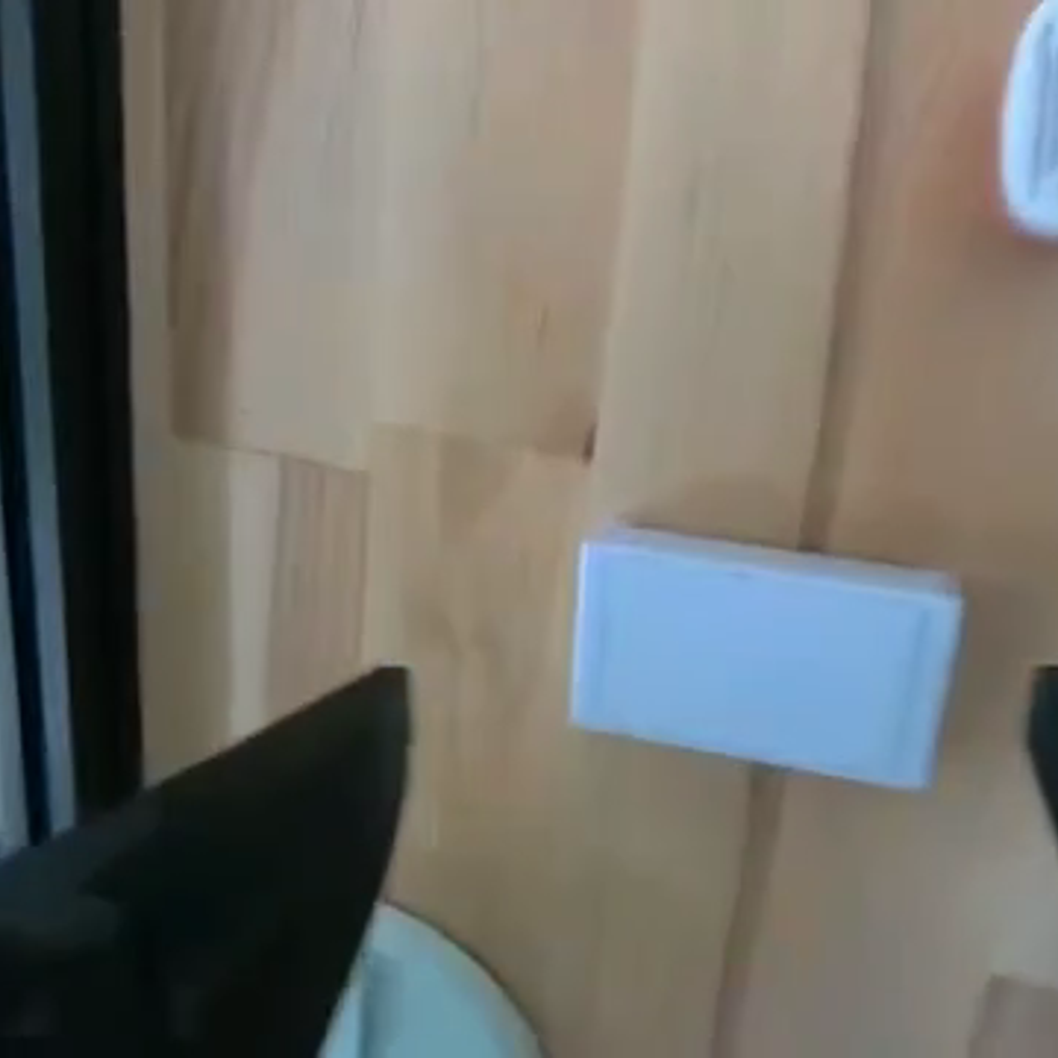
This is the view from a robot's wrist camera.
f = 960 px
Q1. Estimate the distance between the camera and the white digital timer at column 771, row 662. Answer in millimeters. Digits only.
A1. 163

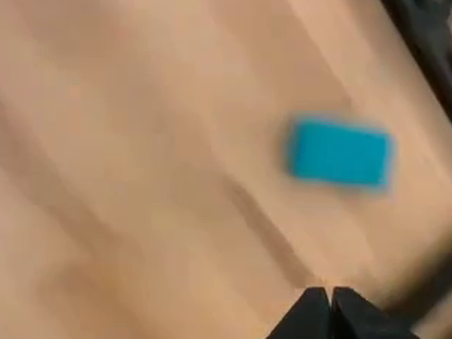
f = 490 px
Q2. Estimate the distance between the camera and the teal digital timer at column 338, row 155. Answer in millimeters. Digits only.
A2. 298

